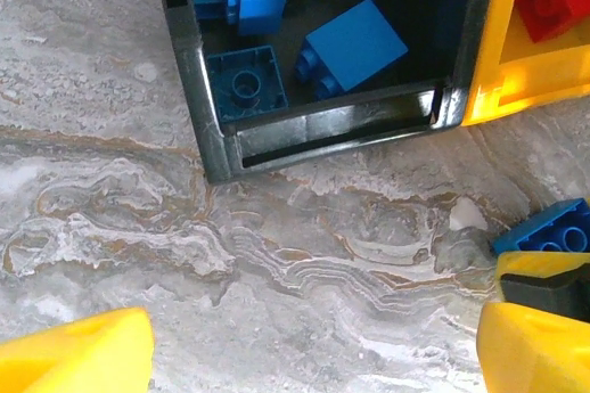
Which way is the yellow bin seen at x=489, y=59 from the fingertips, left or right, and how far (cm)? right 7.5
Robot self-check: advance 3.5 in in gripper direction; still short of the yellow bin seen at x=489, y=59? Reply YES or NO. YES
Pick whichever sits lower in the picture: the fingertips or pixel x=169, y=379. pixel x=169, y=379
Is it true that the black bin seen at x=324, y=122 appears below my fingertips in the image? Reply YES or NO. NO
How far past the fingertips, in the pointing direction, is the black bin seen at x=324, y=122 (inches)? 4.3
